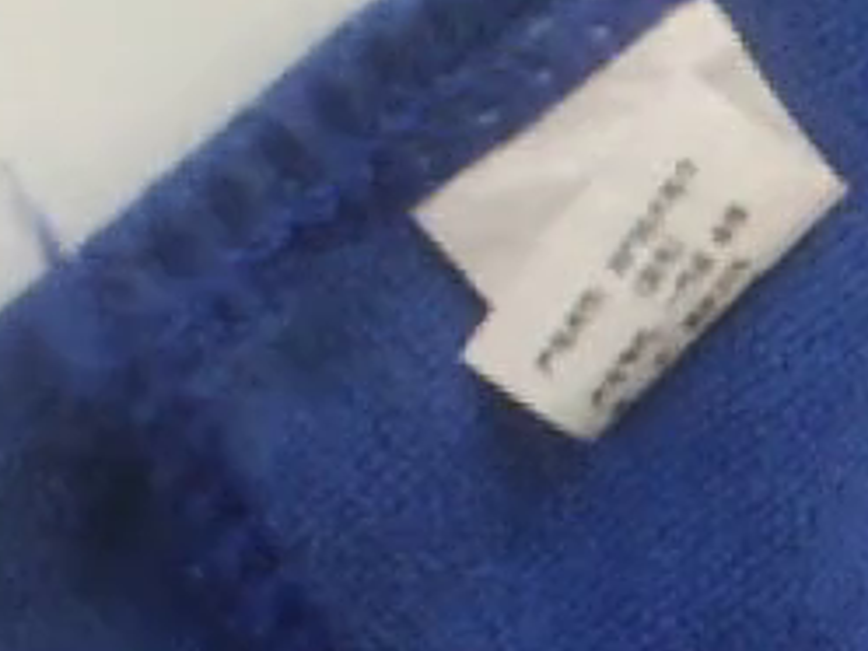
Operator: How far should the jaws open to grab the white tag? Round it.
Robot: 2 centimetres
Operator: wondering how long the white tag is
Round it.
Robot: 3 centimetres
